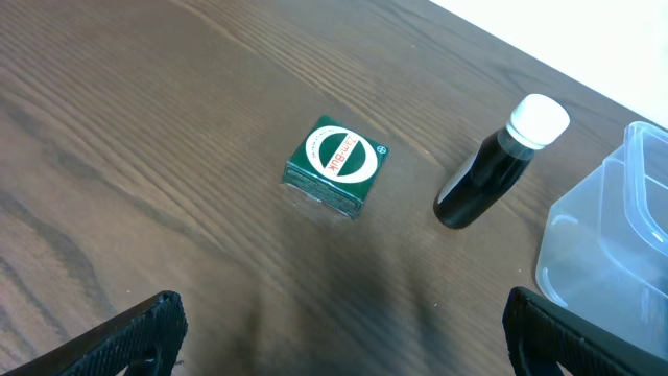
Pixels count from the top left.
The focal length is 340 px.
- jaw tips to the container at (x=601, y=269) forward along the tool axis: 10.6 centimetres.
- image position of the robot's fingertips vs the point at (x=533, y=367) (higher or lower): Higher.
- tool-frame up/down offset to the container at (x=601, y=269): 7.4 centimetres down.
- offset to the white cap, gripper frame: 12.2 centimetres to the right, then 2.0 centimetres up, then 12.9 centimetres forward.
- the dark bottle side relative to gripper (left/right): Right.
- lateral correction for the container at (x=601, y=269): 17.6 centimetres to the right.
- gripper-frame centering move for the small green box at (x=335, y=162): 0.1 centimetres to the left, then 2.1 centimetres down.
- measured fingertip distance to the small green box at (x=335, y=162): 16.5 centimetres.
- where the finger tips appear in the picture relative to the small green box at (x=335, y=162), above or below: Below.
